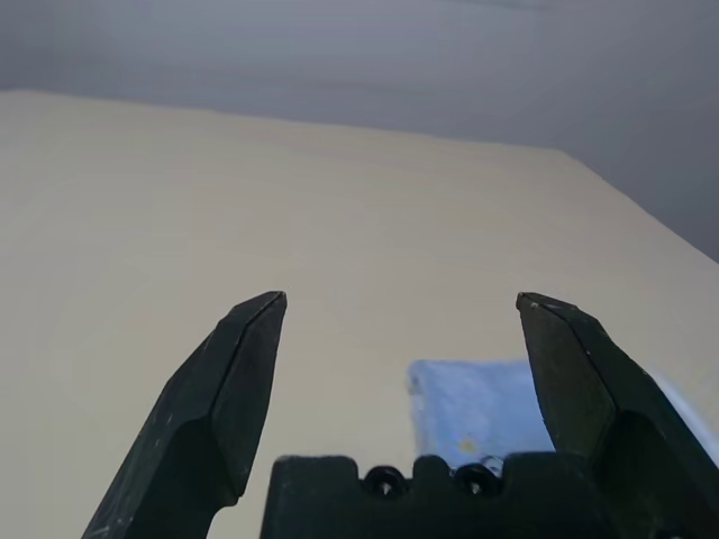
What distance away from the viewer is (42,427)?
22.7cm

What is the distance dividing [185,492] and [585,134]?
948 mm

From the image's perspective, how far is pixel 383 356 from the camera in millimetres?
311

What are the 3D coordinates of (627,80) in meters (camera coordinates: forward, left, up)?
(0.797, -0.499, 0.346)

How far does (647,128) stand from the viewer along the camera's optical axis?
0.837 m

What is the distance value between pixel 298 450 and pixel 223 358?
0.166m

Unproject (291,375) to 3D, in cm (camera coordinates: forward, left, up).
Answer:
(28.3, 3.9, -6.8)

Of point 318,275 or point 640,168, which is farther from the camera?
point 640,168

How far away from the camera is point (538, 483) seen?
60 millimetres

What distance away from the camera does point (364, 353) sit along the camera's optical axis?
1.021 ft

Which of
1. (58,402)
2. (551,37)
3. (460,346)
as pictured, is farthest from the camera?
(551,37)

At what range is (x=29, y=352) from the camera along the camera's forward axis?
273 millimetres

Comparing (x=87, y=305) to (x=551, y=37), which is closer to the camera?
(x=87, y=305)

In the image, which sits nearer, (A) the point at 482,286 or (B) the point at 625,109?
(A) the point at 482,286

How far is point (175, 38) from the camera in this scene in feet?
2.429

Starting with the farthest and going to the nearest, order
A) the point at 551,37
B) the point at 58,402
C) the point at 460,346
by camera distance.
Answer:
the point at 551,37 → the point at 460,346 → the point at 58,402

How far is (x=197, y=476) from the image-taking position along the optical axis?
3.01 inches

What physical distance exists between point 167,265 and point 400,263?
215 millimetres

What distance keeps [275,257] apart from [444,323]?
0.554 feet

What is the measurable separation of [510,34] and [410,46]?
0.572 feet

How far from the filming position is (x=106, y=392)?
25.2 centimetres

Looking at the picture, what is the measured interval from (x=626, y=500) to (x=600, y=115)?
0.918m

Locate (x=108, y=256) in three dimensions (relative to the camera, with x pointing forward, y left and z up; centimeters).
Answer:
(38.6, 21.5, 1.2)
